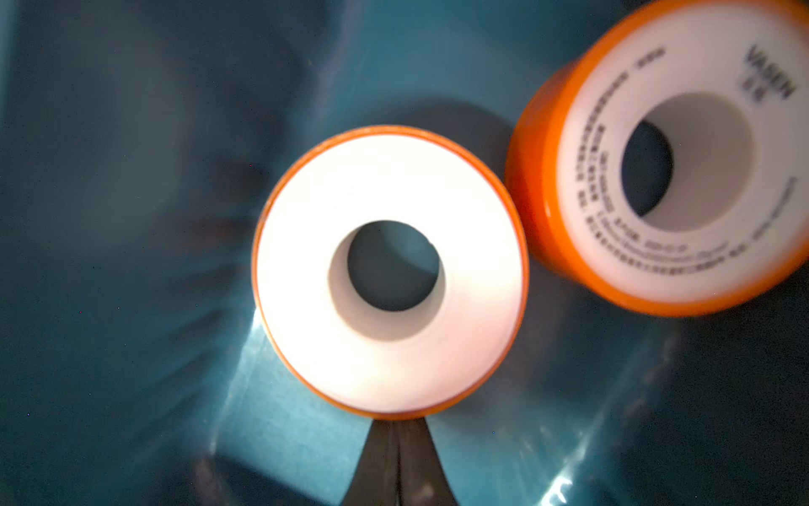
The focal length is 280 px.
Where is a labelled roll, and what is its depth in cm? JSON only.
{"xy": [389, 364], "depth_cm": 7.4}
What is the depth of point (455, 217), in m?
0.069
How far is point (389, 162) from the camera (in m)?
0.066
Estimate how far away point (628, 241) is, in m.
0.071
